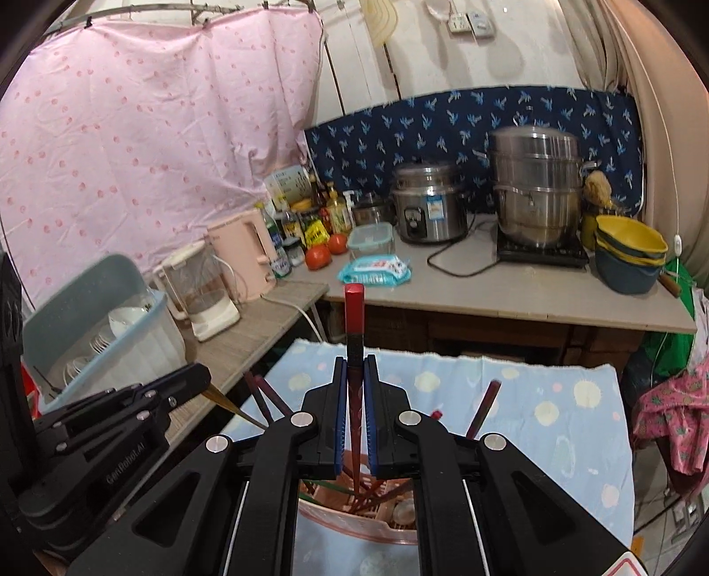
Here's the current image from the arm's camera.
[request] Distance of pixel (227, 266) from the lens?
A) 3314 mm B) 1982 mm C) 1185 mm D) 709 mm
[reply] D
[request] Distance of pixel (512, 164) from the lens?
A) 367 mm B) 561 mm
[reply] B
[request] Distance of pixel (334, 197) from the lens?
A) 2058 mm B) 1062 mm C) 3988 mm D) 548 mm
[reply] B
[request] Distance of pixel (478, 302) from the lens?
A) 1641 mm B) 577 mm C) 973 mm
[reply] B
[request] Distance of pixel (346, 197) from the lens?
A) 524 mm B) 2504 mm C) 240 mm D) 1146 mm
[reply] D
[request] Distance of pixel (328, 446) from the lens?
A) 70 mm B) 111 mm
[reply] A
